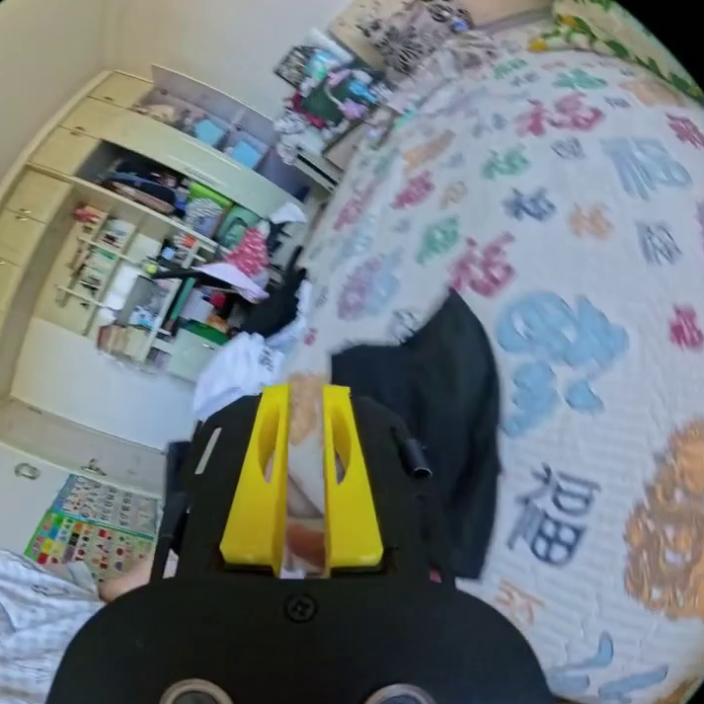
Measured from the camera, the surface at 508,442 is 0.24 m away.
For the surface at 115,295 versus the surface at 374,489, closer to the camera is the surface at 374,489.
The distance between the lens and the surface at 160,208 is 1.83 m.
The surface at 104,195 sits 1.59 m from the camera.
Going straight from the surface at 104,195 to the surface at 405,210 covers 2.65 m.
Of the surface at 216,184 and the surface at 405,210, the camera is farther from the surface at 216,184.
